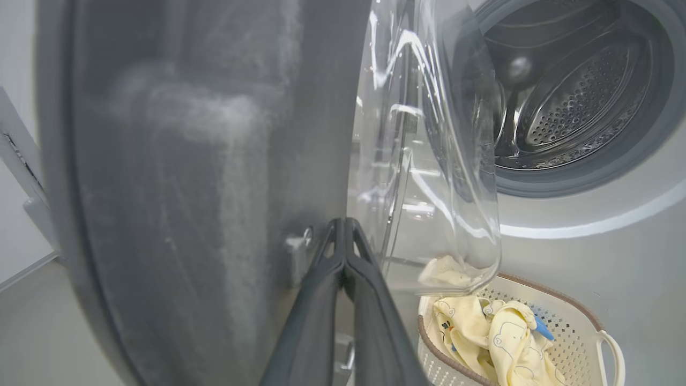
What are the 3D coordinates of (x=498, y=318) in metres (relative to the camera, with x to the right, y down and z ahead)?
(0.265, 0.223, 0.441)

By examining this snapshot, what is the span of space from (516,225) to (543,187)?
0.087 m

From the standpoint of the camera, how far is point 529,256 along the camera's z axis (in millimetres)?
489

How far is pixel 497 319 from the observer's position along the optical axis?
44.0cm

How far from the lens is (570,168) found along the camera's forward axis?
41.5 cm

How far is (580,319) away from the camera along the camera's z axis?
17.36 inches

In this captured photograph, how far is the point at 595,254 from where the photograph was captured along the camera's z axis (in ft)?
1.430

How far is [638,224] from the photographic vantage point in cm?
38.5

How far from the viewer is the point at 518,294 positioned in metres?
0.507

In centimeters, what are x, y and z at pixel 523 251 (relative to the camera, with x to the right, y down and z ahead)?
(34.0, 12.0, 48.9)

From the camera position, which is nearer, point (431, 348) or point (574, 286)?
point (431, 348)

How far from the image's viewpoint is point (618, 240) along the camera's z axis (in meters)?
0.409

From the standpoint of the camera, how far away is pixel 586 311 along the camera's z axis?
43.5cm

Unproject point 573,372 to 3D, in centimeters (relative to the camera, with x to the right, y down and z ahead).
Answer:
(39.2, 31.4, 42.4)

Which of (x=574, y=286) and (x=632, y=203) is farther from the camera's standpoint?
(x=574, y=286)

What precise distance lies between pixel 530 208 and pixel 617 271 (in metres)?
0.177

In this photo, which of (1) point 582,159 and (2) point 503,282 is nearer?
(1) point 582,159

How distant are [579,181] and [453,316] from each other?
320 millimetres

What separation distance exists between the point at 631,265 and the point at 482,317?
0.261 m

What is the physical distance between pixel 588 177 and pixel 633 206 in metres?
0.084

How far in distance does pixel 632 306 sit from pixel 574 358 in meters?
0.154
